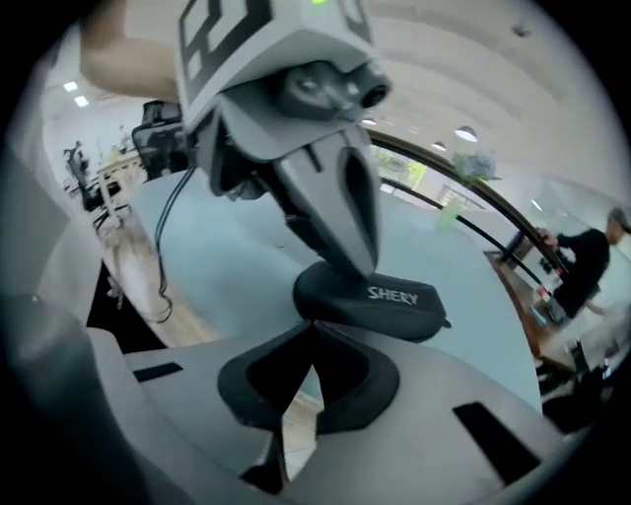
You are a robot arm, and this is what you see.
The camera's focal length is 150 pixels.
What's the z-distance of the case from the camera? 10.8 cm.
